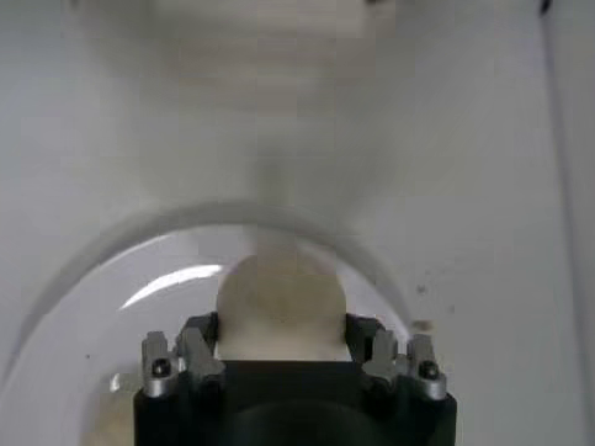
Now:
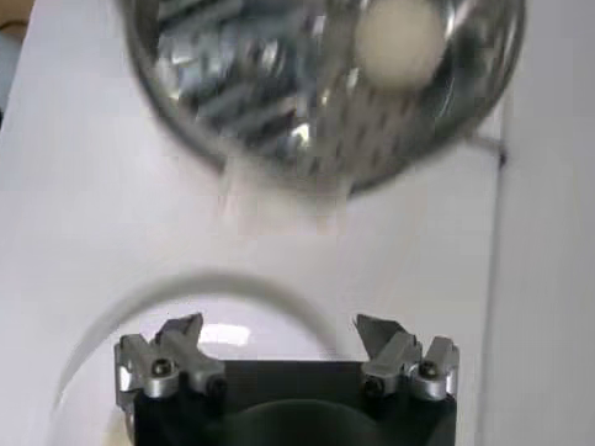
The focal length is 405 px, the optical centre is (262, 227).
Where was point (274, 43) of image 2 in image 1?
out of view
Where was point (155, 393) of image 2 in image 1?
on the gripper
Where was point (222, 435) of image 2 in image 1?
on the gripper
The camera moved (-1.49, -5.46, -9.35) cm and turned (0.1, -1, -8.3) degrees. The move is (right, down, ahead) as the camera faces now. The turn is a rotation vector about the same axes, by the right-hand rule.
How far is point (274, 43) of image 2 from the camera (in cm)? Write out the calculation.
Match in image 1: out of view, so can't triangulate
Depth by eye ≈ 33.1 cm
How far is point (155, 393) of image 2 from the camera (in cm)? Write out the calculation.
Match in image 1: it moves with the camera, so can't triangulate
Depth by eye ≈ 13.9 cm
